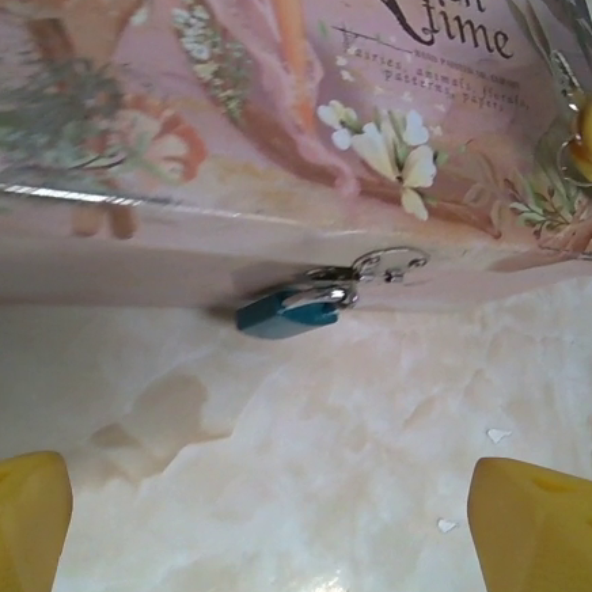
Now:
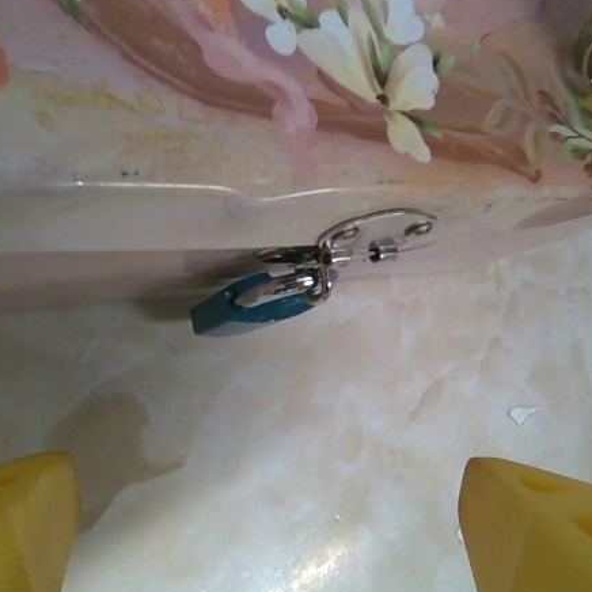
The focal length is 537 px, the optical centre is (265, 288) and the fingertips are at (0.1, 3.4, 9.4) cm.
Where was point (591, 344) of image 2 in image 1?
[561, 385]
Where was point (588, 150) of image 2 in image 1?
[537, 221]
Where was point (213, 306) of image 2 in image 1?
[263, 305]
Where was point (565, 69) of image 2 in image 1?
[524, 165]
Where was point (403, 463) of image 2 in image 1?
[398, 460]
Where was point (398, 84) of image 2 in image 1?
[410, 170]
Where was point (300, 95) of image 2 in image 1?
[351, 174]
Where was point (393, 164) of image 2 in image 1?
[403, 220]
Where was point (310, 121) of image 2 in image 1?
[356, 190]
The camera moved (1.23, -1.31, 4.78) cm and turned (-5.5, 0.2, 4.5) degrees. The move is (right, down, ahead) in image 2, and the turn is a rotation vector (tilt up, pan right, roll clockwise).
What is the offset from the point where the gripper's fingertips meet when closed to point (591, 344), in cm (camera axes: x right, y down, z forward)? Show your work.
Same point in image 1: (561, 385)
Lens distortion: small
Without the rotation = (561, 385) rotated by (5.5, -0.2, -4.5) degrees = (560, 309)
Shift in y = 309 − 344 = -35 px
Pixels from centre = 309 − 288 = 21 px
Depth = (focal length × move down − pixels from centre × move ahead) / shift = (537 × (-1.31) − 21 × 4.78) / (-35) = (-703.47 − 100.38) / (-35) = -803.85 / (-35) = 23.0 cm
Right of the camera ≈ 14.2 cm
Down from the camera ≈ 2.4 cm
Offset = (right, down, depth) − fingertips = (14.2, 2.4, 23.0) − (0.1, 3.4, 9.4) = (14.1, -1.0, 13.6) cm
Would the fingertips close on that exact spot? no
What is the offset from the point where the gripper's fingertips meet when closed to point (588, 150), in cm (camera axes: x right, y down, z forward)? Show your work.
Same point in image 1: (537, 221)
Lens distortion: small
Without the rotation = (537, 221) rotated by (5.5, -0.2, -4.5) degrees = (531, 146)
Shift in x = 531 − 588 = -57 px
Pixels from centre = 531 − 265 = 266 px
Depth = (focal length × move right − pixels from centre × move ahead) / shift = (537 × 1.23 − 266 × 4.78) / (-57) = (660.51 − 1271.48) / (-57) = -610.97 / (-57) = 10.7 cm
Right of the camera = (x − centre x) × depth / focal length = (588 − 265) × 10.7 / 537 = 6.4 cm
Down from the camera = (y − centre y) × depth / focal length = (150 − 288) × 10.7 / 537 = -2.7 cm
Offset = (right, down, depth) − fingertips = (6.4, -2.7, 10.7) − (0.1, 3.4, 9.4) = (6.3, -6.1, 1.3) cm
Would the fingertips close on that exact spot? no
